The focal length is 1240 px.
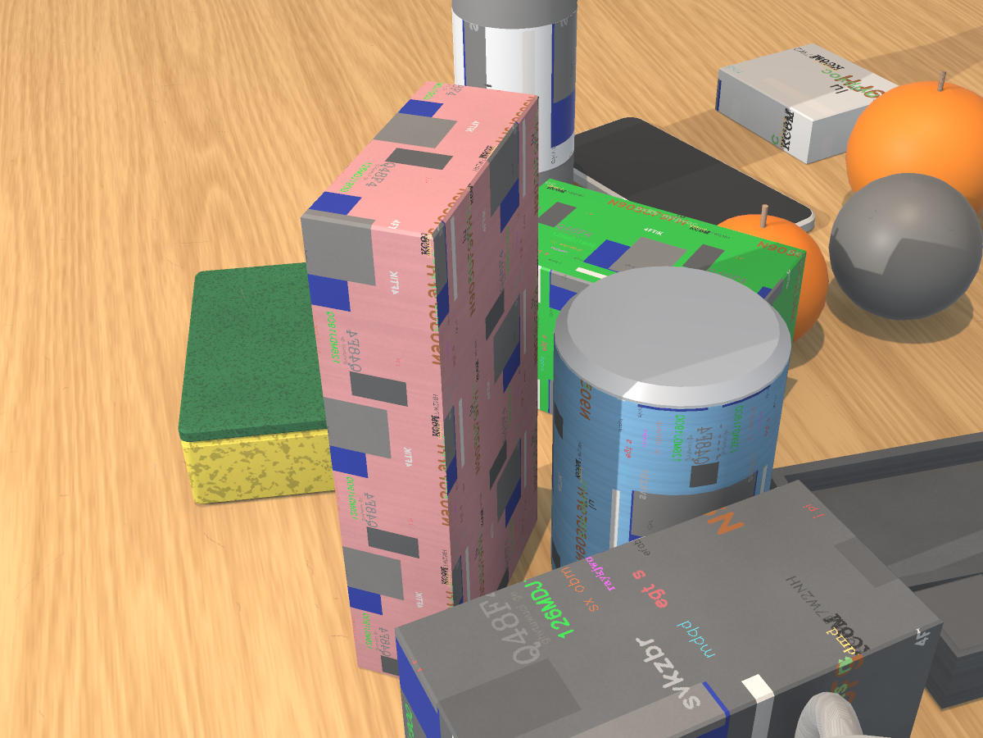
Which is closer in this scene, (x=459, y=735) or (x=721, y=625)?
(x=459, y=735)

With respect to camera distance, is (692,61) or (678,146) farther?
(692,61)

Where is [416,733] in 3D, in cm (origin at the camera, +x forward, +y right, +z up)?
(35.1, -2.1, -10.3)

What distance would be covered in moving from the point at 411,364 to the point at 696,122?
0.46 meters

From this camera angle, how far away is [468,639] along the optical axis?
33.5cm

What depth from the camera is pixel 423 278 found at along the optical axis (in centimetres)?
31.4

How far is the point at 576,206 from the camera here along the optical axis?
52.5 centimetres

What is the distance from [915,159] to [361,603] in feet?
1.18

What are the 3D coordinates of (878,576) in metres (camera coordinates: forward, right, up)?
(0.350, 0.109, -0.058)

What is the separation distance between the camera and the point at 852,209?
55.6cm

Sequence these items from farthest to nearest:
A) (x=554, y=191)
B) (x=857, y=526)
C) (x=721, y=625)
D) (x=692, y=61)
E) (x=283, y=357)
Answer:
(x=692, y=61) > (x=554, y=191) > (x=283, y=357) > (x=857, y=526) > (x=721, y=625)

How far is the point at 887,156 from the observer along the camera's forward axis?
1.981 ft

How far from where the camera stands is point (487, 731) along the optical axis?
1.020 ft

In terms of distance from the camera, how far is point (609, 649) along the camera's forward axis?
0.33 metres

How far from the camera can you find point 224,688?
415mm

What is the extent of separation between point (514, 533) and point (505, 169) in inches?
5.83

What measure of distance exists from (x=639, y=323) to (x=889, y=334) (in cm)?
22.6
